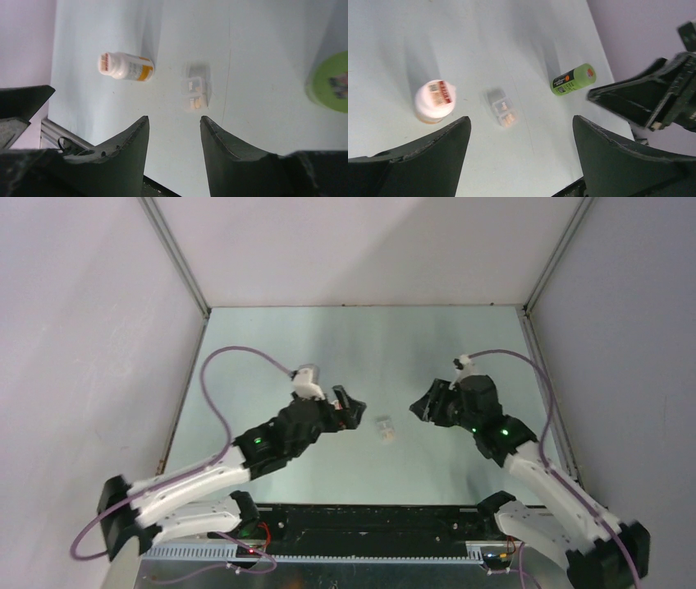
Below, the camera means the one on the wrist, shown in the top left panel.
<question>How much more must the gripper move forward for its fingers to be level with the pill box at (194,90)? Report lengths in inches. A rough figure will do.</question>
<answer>5</answer>
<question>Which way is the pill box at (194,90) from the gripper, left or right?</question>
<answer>right</answer>
